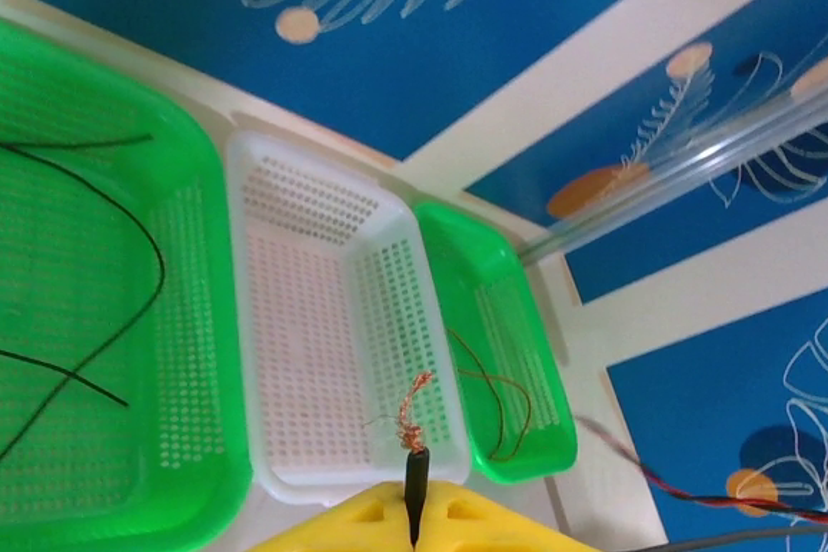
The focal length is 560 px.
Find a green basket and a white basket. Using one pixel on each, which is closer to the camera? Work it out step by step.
Green basket: pixel (486, 302), depth ≈ 90.5 cm
White basket: pixel (338, 305), depth ≈ 67.9 cm
Depths: 67.9 < 90.5
Closer: white basket
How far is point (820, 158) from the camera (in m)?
0.757
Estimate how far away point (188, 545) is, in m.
0.348
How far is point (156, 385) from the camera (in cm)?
46.1
